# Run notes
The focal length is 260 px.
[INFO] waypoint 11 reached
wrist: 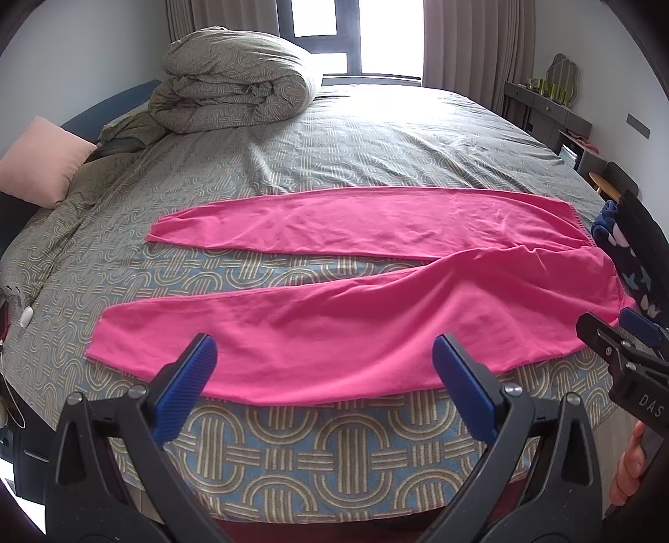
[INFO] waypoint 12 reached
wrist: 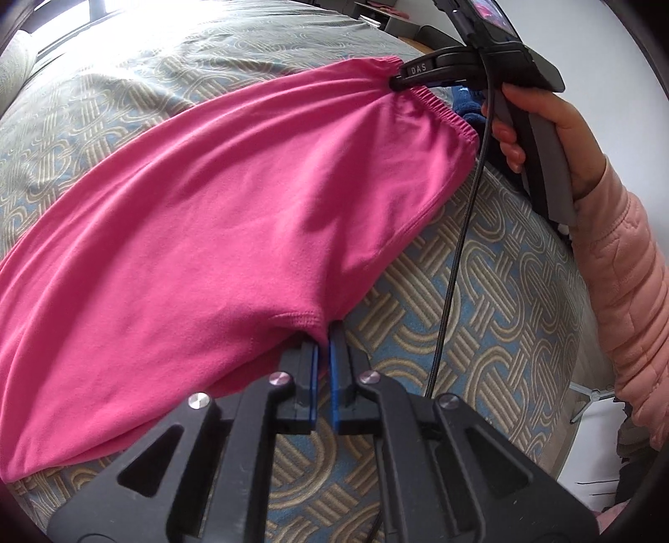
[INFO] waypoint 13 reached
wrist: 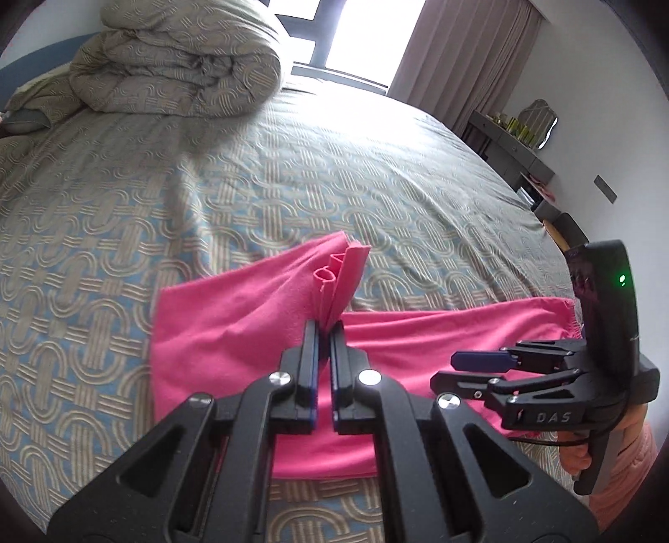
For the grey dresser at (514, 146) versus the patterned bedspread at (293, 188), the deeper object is the grey dresser.
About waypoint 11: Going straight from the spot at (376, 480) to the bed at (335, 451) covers 4 centimetres.
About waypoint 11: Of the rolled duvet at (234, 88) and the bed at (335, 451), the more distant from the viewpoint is the rolled duvet.
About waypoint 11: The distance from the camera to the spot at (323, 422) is 19 centimetres.
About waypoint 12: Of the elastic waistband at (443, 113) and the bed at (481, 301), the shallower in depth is the bed.
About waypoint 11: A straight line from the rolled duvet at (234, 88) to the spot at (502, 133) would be 96 centimetres long.
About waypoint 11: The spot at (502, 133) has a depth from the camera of 68 centimetres.
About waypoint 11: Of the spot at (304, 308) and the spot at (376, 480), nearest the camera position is the spot at (376, 480).
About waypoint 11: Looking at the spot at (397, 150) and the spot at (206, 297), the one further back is the spot at (397, 150).
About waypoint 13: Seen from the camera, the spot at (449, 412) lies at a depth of 6 centimetres.
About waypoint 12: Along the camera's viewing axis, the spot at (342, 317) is 12 centimetres out.
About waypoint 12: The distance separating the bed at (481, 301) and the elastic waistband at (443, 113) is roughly 19 centimetres.
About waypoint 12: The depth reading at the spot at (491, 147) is 24 centimetres.
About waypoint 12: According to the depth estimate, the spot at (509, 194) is 23 centimetres from the camera.
